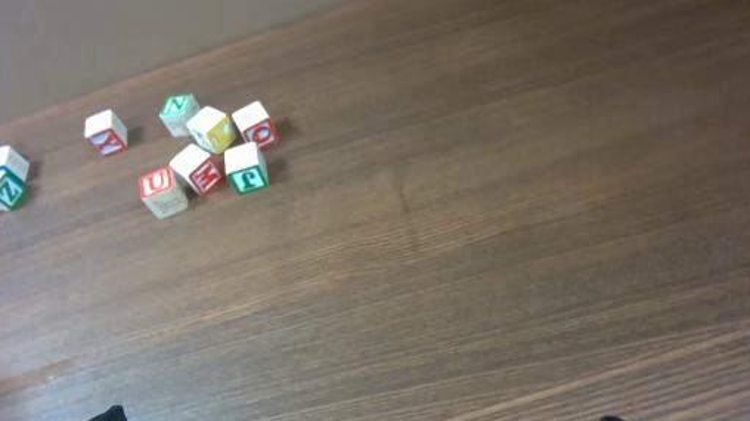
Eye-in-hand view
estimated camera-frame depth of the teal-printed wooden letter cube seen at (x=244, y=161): 16.5 inches.
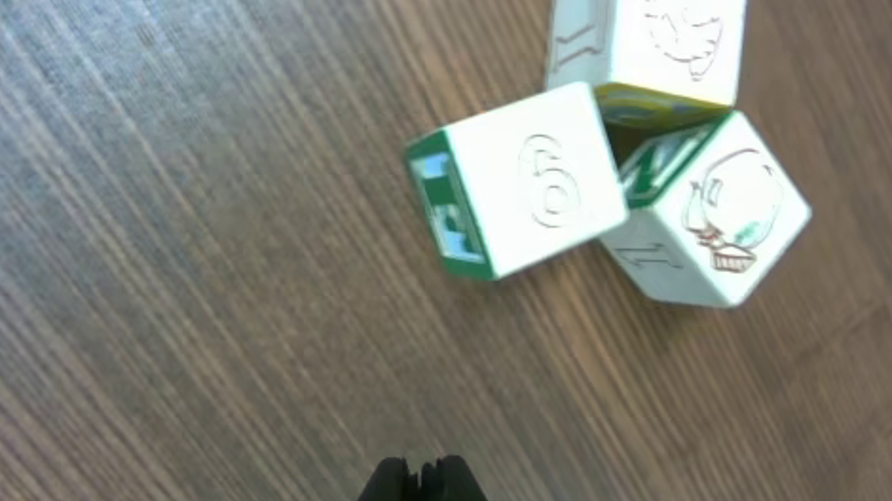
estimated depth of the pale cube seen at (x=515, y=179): 4.4 inches.
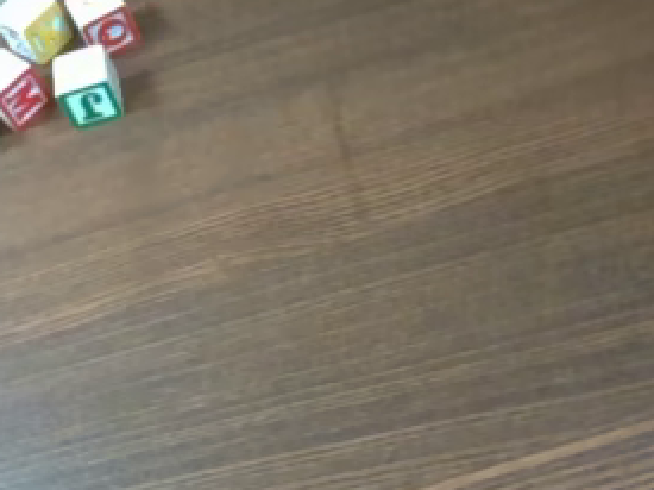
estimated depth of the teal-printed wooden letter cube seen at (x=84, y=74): 16.5 inches.
